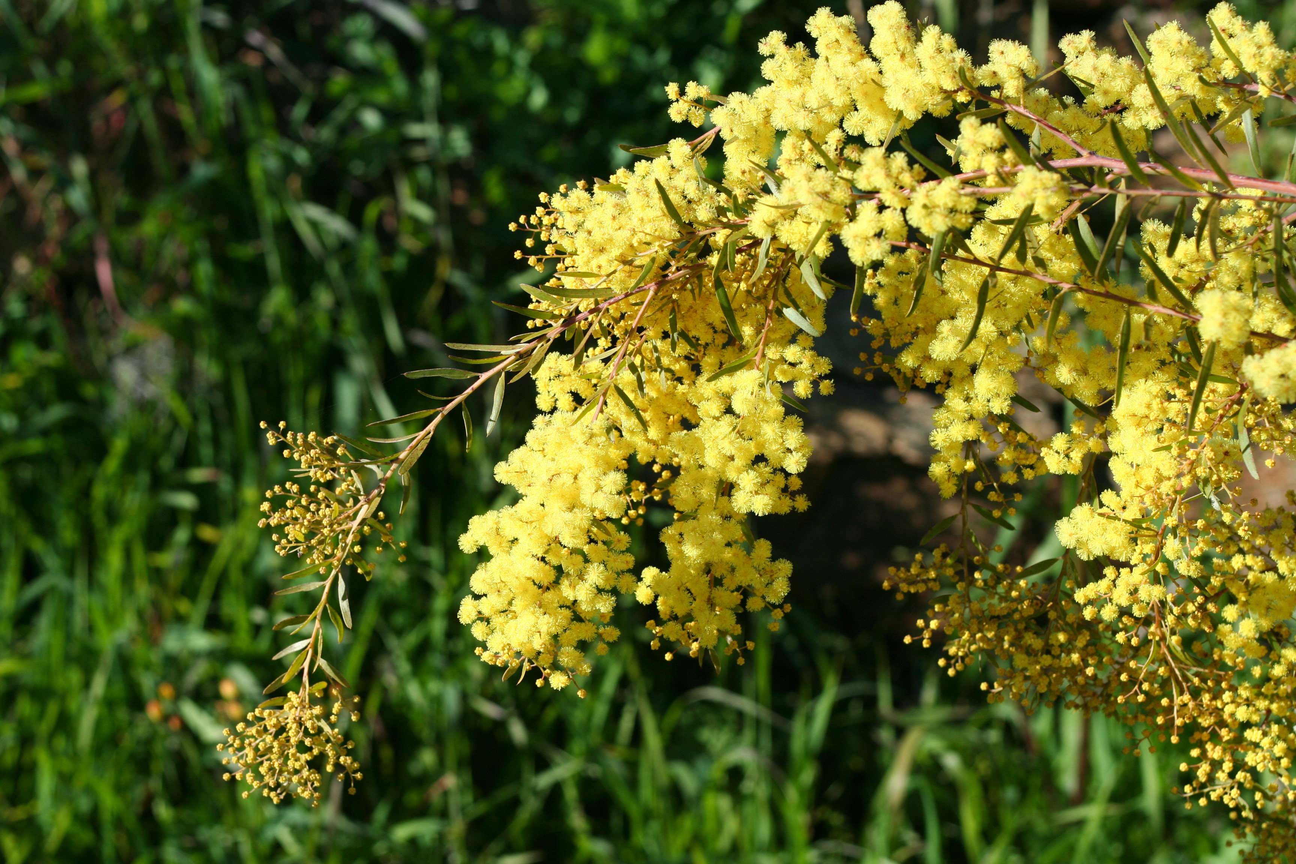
**Question:** Distance between the yellow flower cluster near (290, 747) and the small green leaflet near (1122, 356) please
[A] 23 cm [B] 37 cm
**Answer:** A

**Question:** Say whether the small green leaflet near (1122, 356) is located less than 20 cm from the camera that shot this.
[A] No [B] Yes
**Answer:** A

**Question:** depth of the yellow flower cluster near (290, 747)
[A] 63 cm [B] 35 cm
**Answer:** B

**Question:** Which is nearer in depth, the spot at pixel (826, 208) or the spot at pixel (725, 522)?
[A] the spot at pixel (826, 208) [B] the spot at pixel (725, 522)
**Answer:** A

**Question:** the camera and the spot at pixel (644, 218) less than 47 cm apart?
[A] No [B] Yes
**Answer:** B

**Question:** Quick one: depth of the spot at pixel (1016, 330)?
[A] 34 cm [B] 16 cm
**Answer:** A

